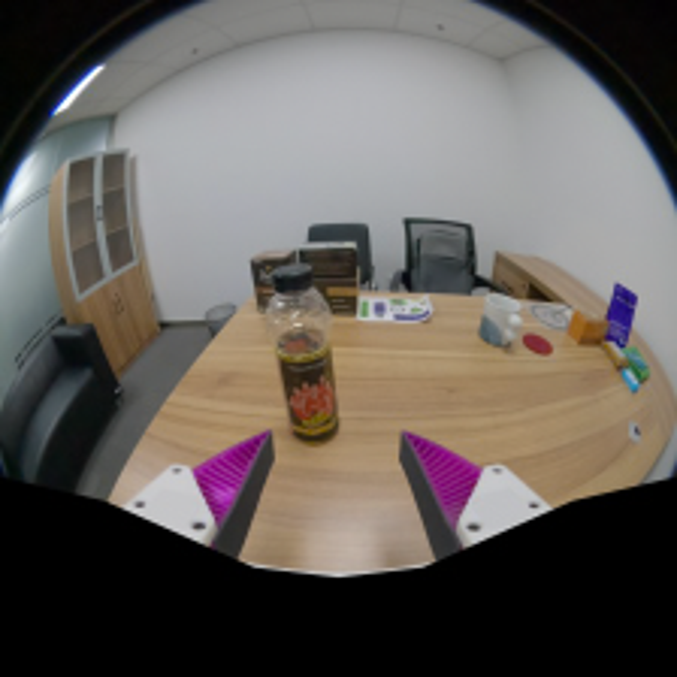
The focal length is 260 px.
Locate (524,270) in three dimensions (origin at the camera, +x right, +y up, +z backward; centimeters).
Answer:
(92.0, 33.3, -104.9)

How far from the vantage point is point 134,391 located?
1412 mm

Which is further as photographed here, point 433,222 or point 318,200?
point 318,200

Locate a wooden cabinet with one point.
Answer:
(110,255)

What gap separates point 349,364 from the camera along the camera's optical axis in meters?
0.485

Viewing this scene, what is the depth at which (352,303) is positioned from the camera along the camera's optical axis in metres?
0.630

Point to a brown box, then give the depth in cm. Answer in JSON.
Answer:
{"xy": [270, 261], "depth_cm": 60.4}

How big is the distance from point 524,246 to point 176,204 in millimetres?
2784

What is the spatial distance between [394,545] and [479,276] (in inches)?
57.06

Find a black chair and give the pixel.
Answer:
(52,403)

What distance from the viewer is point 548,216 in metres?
1.202

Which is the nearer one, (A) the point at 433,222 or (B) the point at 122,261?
(A) the point at 433,222

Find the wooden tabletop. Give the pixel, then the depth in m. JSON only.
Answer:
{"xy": [454, 388], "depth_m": 0.414}

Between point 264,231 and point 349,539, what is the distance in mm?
1891

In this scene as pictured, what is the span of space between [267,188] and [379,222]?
81.3 cm

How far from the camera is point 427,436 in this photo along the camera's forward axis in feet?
1.099

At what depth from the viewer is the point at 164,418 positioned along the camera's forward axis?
36.1 centimetres

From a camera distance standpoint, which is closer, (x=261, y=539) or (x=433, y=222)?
(x=261, y=539)

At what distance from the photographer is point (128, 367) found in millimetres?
1658

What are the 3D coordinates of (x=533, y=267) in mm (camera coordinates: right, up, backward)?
(1050, 378, -1106)

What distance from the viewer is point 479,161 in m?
1.335
